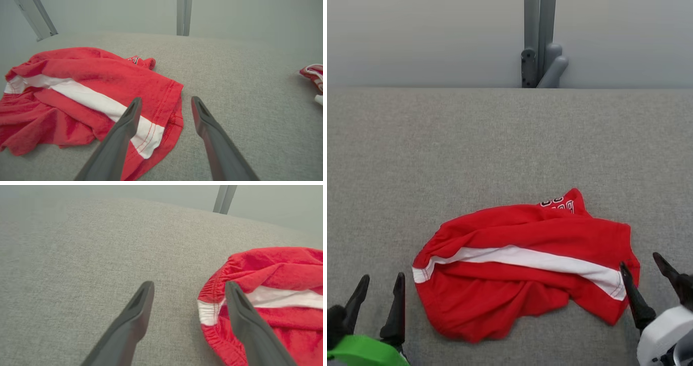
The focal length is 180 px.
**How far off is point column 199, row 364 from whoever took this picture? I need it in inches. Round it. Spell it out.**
six inches

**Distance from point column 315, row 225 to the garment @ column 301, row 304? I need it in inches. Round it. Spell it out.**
thirty-four inches

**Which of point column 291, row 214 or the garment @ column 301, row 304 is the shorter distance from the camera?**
the garment @ column 301, row 304

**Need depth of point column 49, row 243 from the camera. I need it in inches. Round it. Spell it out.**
ten inches

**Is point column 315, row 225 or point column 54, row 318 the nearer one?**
point column 54, row 318

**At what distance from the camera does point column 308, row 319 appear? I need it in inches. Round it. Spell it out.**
six inches

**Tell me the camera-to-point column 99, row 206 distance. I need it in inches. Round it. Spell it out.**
fourteen inches

